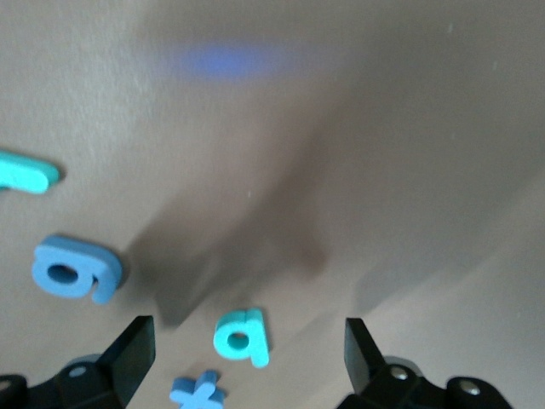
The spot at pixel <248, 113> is 0.0 cm above the tabletop.
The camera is 12.5 cm above the tabletop.
